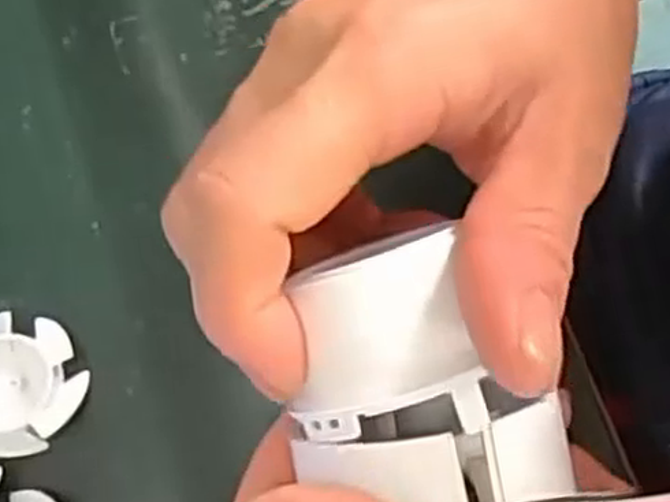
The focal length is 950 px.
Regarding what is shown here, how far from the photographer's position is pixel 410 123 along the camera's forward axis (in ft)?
0.563

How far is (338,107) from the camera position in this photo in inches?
6.57

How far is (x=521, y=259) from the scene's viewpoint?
0.543ft

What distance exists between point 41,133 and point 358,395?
191mm

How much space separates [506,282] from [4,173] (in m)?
0.213

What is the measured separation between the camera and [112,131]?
0.319 meters

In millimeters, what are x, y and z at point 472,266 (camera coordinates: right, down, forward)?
(24, 2, 168)

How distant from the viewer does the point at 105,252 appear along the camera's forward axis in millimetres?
312

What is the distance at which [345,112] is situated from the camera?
0.167 metres

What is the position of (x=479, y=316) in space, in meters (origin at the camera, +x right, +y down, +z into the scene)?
(0.025, 0.011, 0.164)

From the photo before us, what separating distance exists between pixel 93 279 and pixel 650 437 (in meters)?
0.283

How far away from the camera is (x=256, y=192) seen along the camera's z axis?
0.529 ft

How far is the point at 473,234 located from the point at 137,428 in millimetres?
168

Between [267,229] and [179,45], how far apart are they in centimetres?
17.5

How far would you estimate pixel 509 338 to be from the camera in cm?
15.9

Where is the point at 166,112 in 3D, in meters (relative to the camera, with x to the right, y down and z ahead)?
(-0.057, -0.047, 0.317)

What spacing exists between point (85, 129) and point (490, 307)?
199mm

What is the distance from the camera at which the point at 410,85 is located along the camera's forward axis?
0.170 metres
